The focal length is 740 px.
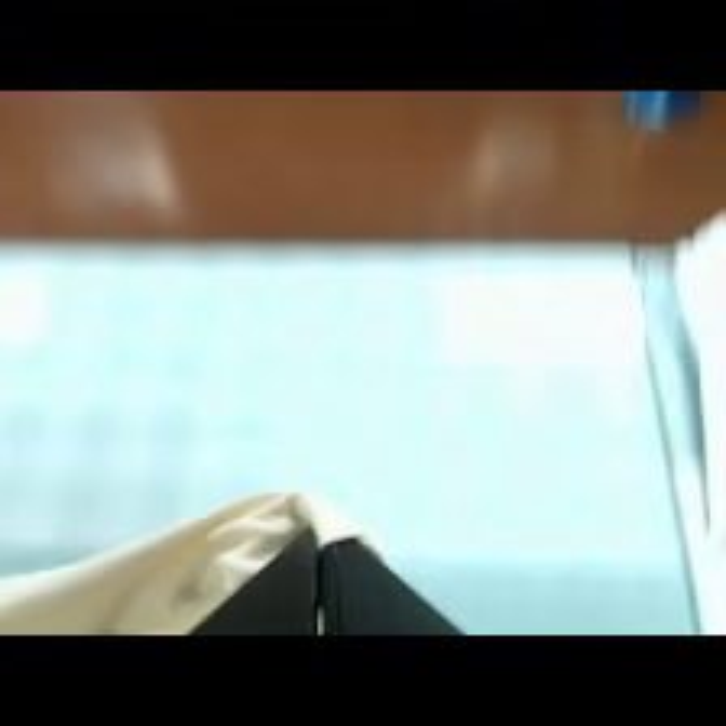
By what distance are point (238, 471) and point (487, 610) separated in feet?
0.857

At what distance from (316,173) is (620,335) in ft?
1.237

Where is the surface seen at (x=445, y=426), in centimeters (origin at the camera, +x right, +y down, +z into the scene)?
(12.7, 2.2, 72.2)

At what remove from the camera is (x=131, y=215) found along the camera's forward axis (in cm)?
85.6

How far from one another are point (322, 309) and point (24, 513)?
1.193 ft

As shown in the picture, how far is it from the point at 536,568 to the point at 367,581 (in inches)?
21.22

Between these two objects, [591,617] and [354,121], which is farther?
[354,121]

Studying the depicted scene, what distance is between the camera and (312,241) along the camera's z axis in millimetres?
843

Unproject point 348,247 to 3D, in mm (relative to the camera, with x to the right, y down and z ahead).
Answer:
(37, -175, 837)

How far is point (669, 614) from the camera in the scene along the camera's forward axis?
2.062 ft

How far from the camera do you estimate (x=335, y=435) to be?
726 millimetres

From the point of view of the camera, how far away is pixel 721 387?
0.717 m

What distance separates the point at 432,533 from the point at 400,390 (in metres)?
0.151

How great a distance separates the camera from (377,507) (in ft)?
2.256

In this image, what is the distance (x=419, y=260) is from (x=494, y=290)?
0.290 feet

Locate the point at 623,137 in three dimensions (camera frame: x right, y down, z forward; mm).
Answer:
(344, -296, 831)

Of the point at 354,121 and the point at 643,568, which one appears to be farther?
the point at 354,121

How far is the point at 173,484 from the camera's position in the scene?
71.4cm

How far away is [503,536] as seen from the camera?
0.666m

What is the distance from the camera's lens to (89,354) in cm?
79.1
